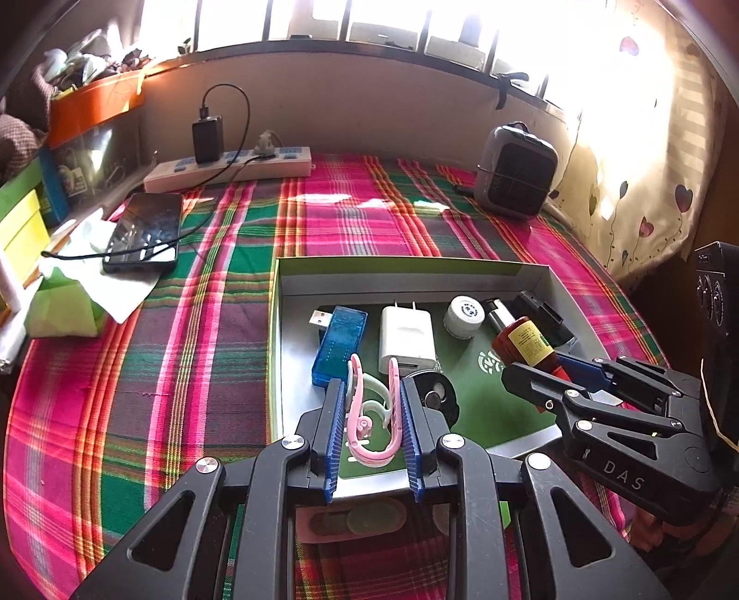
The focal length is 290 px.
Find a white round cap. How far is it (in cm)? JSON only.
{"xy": [463, 315], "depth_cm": 18.9}
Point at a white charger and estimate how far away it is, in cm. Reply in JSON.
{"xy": [407, 339], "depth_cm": 16.7}
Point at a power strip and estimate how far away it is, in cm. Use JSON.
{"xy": [231, 169], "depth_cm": 31.6}
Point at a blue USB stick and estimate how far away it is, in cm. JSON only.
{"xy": [340, 351], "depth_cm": 15.9}
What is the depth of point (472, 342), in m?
0.199
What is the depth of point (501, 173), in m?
0.327
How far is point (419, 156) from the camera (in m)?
0.486
